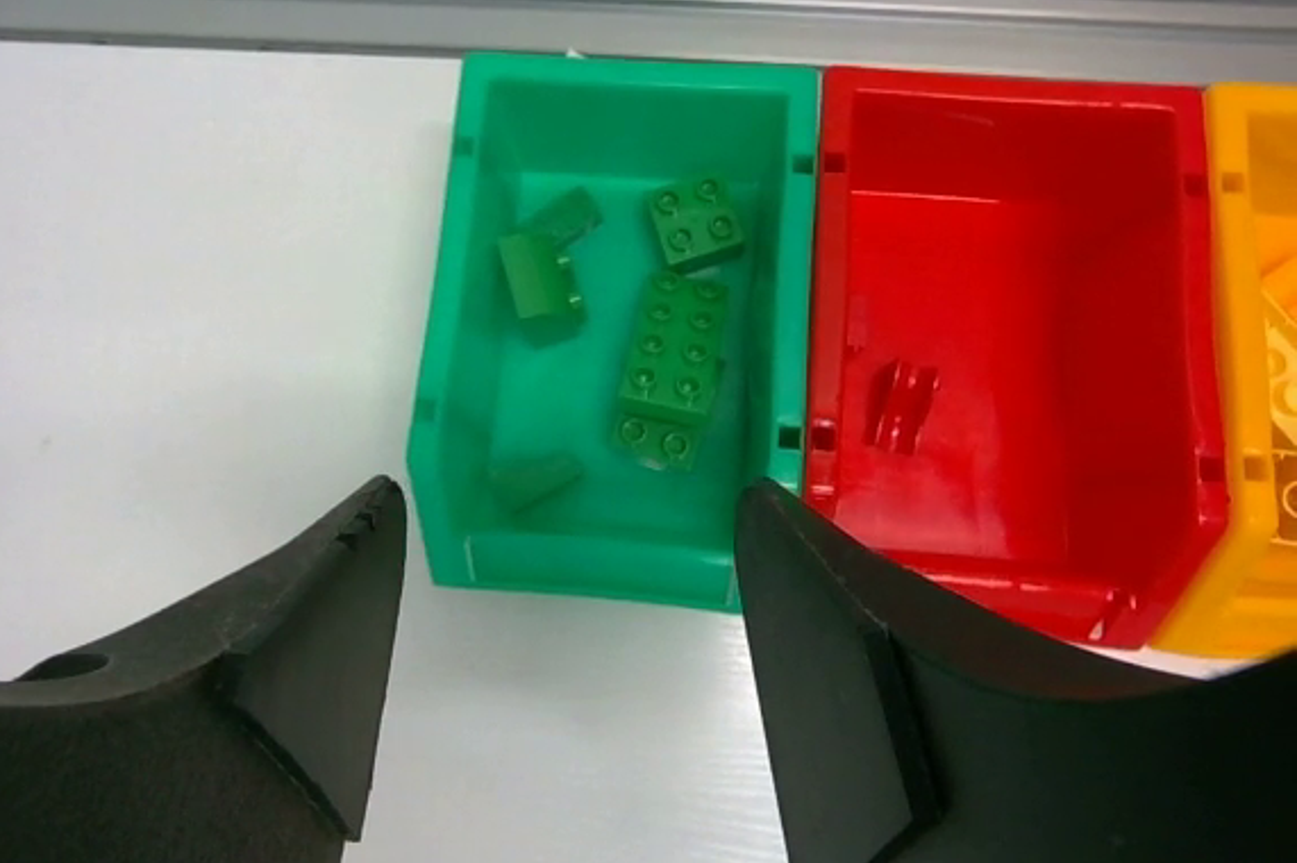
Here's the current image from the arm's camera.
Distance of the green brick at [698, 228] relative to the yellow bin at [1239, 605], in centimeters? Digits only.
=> 21.5
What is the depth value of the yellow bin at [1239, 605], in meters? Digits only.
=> 0.274
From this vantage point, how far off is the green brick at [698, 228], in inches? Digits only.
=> 13.5
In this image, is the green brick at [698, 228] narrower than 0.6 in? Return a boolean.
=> false
